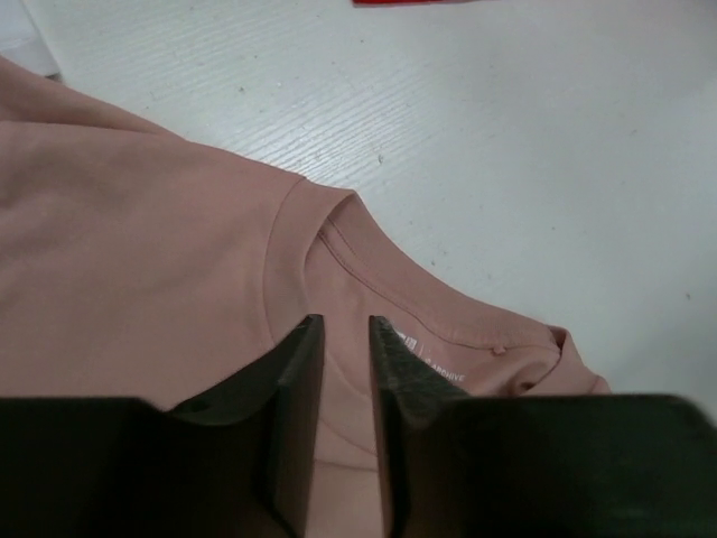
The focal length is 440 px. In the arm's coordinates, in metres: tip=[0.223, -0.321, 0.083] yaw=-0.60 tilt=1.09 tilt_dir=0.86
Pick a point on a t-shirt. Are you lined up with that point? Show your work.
T-shirt: at (163, 257)
Where the gripper would land if lowered vertically: (321, 335)
Error right in the image ~ -0.074 m
Error up in the image ~ 0.033 m
Image right, in the arm's axes = (cos(yaw), sin(yaw)) = (cos(-0.60), sin(-0.60)) = (0.825, -0.565)
Image up, in the arm's axes = (-sin(yaw), cos(yaw)) = (0.565, 0.825)
Move = error right * image right + error up * image up = -0.074 * (0.825, -0.565) + 0.033 * (0.565, 0.825) = (-0.042, 0.069) m
Goal = tip + move = (0.223, -0.321) + (-0.042, 0.069) = (0.181, -0.252) m
Length of the move = sqrt((-0.042)**2 + 0.069**2) = 0.081 m
Lined up (within 0.02 m)? 0.081 >= 0.02, so no
